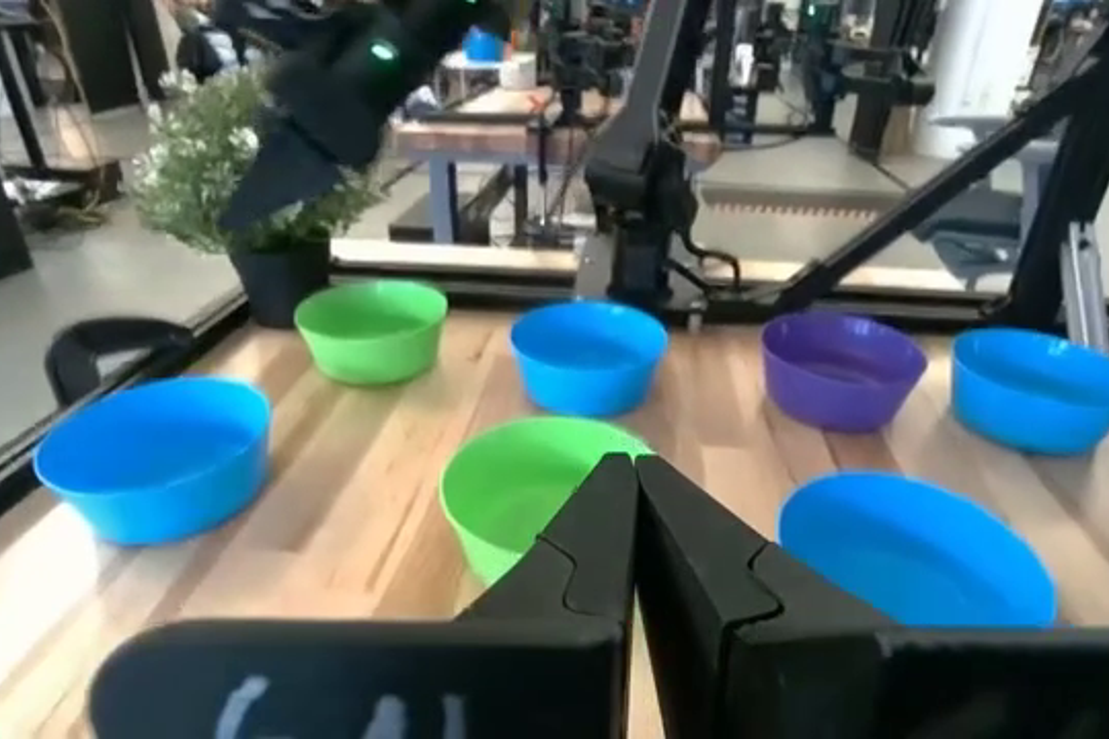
1. For the blue bowl seen at (x=150, y=458) and the purple mini bowl seen at (x=845, y=362), which is farther from the camera? Answer in a sentence.
The purple mini bowl is further.
2. What's the minimum gripper opening that fits around the purple mini bowl seen at (x=845, y=362), in cm? No need to be exact. Tell me briefly.
11 centimeters wide.
3. Estimate the distance that separates the green bowl seen at (x=516, y=473) and the purple mini bowl seen at (x=845, y=362). (in cm) No need to be exact. Tell me briefly.
Estimated: 30 centimeters.
4. Depth reading at the green bowl seen at (x=516, y=473), in cm? No need to be exact. Tell me briefly.
40 centimeters.
